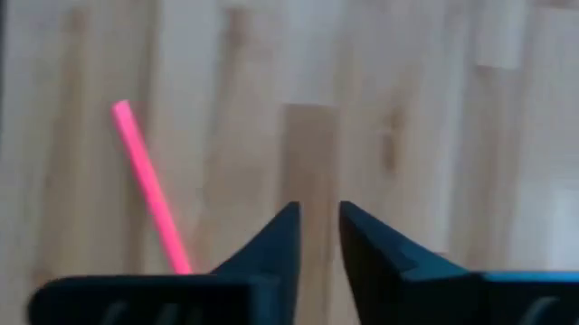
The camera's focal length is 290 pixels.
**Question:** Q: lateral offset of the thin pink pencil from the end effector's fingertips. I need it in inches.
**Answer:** left 4.8 inches

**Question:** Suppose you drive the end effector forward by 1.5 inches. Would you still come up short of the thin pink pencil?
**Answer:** yes

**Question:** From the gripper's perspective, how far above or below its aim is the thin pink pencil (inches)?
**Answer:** up 0.6 inches

